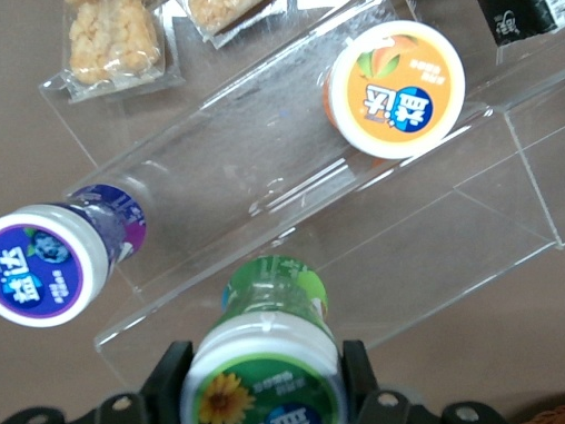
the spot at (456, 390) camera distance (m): 0.392
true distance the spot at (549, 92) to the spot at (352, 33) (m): 0.167
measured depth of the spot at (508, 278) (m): 0.367
